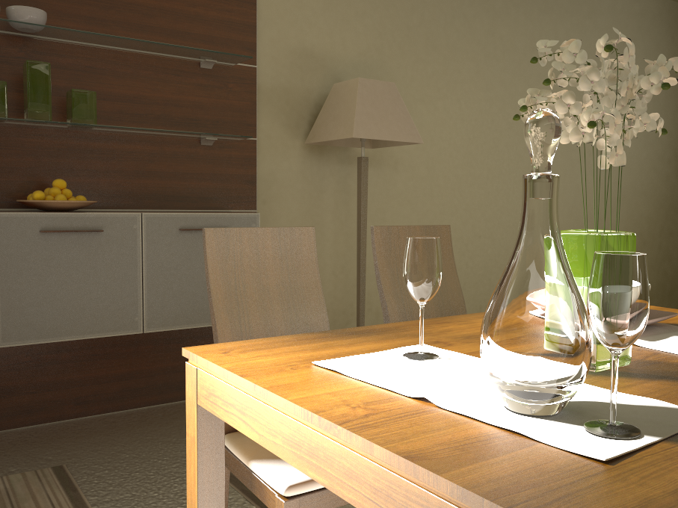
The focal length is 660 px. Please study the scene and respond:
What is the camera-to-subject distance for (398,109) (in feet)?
12.3

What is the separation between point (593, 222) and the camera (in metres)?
5.65

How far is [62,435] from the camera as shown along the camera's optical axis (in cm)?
309

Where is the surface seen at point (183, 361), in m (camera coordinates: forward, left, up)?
(3.62, 0.85, -0.58)

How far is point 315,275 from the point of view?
78.1 inches

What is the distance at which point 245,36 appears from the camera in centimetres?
369

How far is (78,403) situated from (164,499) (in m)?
1.12

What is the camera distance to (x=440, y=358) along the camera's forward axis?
1263mm

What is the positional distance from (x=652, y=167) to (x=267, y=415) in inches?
235

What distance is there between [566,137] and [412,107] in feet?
10.8

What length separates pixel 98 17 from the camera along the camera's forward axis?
3.25m

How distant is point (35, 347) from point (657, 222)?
5427mm

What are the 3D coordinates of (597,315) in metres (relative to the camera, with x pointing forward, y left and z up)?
(0.83, -0.33, -0.08)

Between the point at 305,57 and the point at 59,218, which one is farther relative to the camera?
the point at 305,57

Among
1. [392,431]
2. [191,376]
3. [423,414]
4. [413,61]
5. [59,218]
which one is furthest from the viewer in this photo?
[413,61]

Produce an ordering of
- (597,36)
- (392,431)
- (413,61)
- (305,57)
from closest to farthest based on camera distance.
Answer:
(392,431), (305,57), (413,61), (597,36)

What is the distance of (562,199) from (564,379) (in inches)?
189

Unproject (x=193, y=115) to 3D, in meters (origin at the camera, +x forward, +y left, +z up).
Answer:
(3.55, 0.78, 0.74)

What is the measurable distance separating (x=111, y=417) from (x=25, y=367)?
1.57 feet

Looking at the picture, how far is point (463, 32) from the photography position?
4.66 meters

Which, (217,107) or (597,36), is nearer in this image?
(217,107)

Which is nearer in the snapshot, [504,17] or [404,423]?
[404,423]

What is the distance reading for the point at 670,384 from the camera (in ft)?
3.63
